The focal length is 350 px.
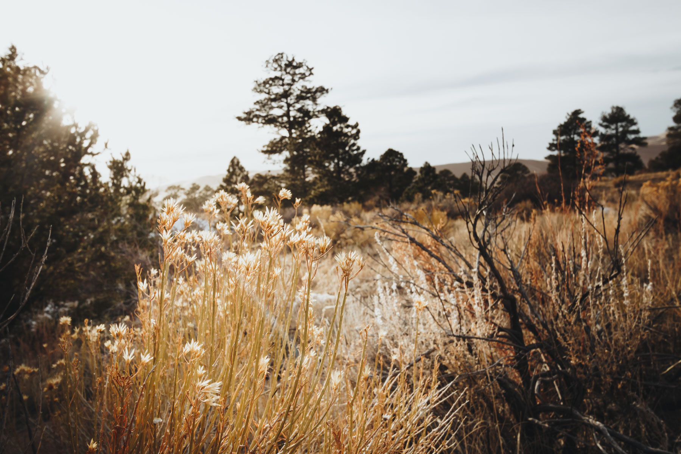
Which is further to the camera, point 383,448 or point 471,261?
point 471,261

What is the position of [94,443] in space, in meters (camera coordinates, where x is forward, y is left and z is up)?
(0.77, 0.54, -0.47)

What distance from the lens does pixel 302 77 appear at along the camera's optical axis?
2105cm

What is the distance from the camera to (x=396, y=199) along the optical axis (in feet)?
72.9

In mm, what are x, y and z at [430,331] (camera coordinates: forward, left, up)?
(2037, -516, -603)

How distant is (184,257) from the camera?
107 cm

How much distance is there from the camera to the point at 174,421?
87 cm

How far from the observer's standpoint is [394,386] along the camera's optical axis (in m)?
2.32

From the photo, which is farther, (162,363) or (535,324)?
(535,324)

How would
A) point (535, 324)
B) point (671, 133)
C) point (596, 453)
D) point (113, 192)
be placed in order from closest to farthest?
point (596, 453) < point (535, 324) < point (113, 192) < point (671, 133)

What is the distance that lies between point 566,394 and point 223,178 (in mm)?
17806

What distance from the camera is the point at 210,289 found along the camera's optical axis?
1.48m

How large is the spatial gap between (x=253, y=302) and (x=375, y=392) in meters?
0.55

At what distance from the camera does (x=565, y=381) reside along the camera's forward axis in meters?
1.98

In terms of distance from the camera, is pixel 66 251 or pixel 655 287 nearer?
pixel 655 287

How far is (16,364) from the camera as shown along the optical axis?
3090 millimetres

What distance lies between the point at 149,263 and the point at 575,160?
25.4 meters

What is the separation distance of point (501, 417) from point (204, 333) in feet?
5.53

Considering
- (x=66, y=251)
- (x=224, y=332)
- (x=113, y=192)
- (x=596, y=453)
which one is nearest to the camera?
(x=224, y=332)

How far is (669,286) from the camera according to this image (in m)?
2.77

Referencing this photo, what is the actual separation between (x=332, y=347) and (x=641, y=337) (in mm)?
2131

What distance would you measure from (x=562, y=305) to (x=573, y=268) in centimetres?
22

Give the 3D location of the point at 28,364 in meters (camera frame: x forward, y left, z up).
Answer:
(3.09, 2.72, -1.20)
